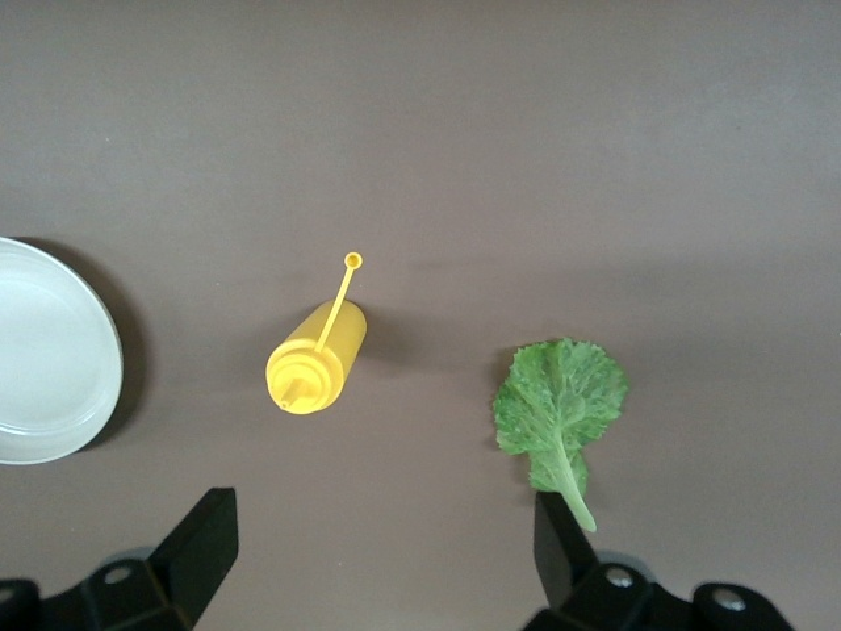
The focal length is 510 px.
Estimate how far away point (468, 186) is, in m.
0.42
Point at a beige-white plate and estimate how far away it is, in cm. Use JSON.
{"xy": [46, 347], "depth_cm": 44.0}
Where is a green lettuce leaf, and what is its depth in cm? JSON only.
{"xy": [559, 401], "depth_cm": 44.1}
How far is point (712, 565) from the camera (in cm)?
50.2
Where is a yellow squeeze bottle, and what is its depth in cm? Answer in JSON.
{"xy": [317, 362], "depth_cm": 29.8}
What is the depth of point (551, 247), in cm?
43.3
